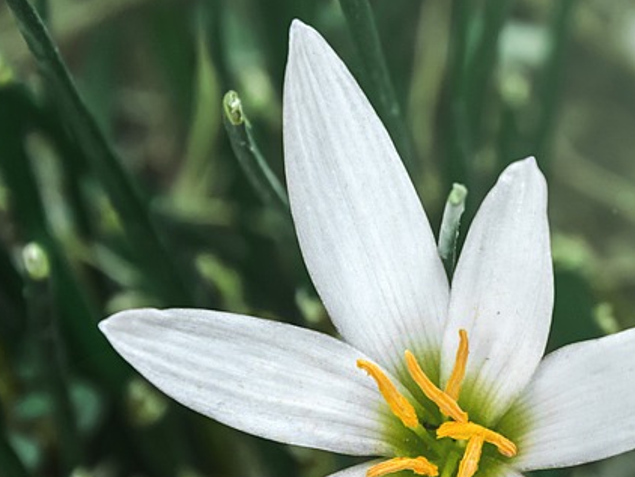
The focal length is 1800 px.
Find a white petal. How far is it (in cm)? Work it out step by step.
Pixel: (358, 211)
Edges: (295, 21), (401, 370)
Span in pixels = sqrt((401 - 295)^2 + (370 - 21)^2) = 365 px
True span ≈ 3.2 cm
Depth = focal length * true span / span in pixels = 1800 * 3.2 / 365 = 15.8 cm
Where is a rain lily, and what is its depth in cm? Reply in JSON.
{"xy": [416, 402], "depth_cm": 16.6}
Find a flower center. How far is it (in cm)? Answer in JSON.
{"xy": [441, 434], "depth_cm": 15.9}
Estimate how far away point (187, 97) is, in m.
0.232
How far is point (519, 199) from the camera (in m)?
0.153
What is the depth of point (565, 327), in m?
0.170
